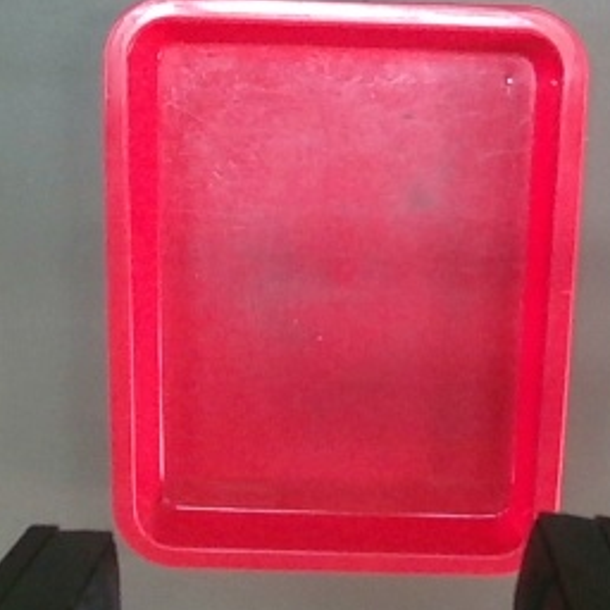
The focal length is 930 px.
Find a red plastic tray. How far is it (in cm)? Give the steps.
Pixel: (344, 182)
Edges: (331, 567), (347, 3)
Apparent span = √((347 − 331)² + (567 − 3)²) = 564 px
Physical span ≈ 32.9 cm
Distance = focal length × physical span / apparent span = 930 × 32.9 / 564 = 54.2 cm
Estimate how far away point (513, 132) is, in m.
0.54
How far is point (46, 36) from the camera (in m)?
0.53
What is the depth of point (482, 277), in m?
0.55
